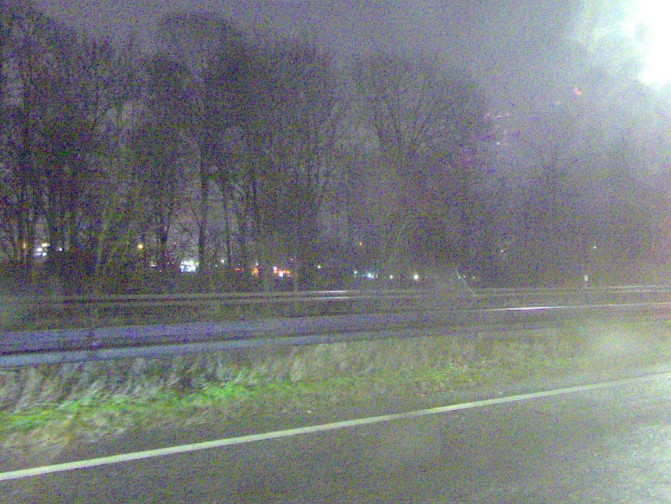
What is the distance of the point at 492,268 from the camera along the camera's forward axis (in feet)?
214

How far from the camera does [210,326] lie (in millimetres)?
6138

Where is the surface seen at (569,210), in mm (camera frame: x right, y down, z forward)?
(24582, -4208, 63397)

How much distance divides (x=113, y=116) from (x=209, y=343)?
18.3 meters

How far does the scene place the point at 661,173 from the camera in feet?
200

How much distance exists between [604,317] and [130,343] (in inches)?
305

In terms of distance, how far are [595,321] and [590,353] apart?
6.30 feet

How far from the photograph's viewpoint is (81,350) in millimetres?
5485

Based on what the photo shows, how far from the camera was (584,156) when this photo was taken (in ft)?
188

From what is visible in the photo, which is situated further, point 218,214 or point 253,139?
point 218,214

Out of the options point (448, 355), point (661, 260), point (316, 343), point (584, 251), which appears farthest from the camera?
point (661, 260)

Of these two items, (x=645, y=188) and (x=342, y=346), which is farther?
(x=645, y=188)

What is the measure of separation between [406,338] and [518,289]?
16569mm

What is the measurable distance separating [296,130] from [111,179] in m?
7.55

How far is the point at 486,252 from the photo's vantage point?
2135 inches

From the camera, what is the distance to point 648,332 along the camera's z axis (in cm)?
1045

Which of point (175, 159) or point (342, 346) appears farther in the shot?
point (175, 159)

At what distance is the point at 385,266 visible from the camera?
80.0ft

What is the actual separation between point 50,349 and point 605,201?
188 feet

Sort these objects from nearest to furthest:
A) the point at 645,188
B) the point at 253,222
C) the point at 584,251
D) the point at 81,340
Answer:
the point at 81,340 < the point at 253,222 < the point at 584,251 < the point at 645,188

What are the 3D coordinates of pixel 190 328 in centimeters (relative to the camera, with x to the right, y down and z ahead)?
(-149, 75, 608)

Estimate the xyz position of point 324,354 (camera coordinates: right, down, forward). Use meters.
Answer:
(-0.13, 1.19, 7.22)

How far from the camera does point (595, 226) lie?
5650cm
